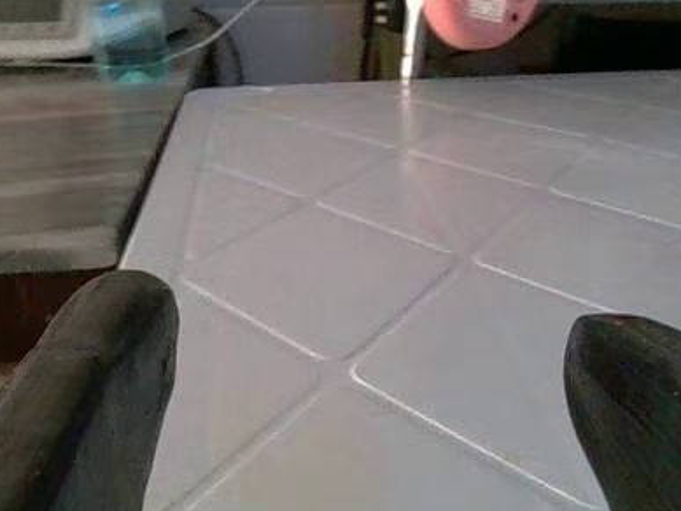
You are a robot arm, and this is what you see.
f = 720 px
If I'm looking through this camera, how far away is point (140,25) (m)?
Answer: Somewhere near 0.651m.
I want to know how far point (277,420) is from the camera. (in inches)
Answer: Estimated at 9.5in.
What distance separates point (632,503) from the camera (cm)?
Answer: I'd say 8.3cm.
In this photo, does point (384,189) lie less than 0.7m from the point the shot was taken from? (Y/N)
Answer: Y
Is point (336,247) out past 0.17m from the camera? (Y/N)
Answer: Y
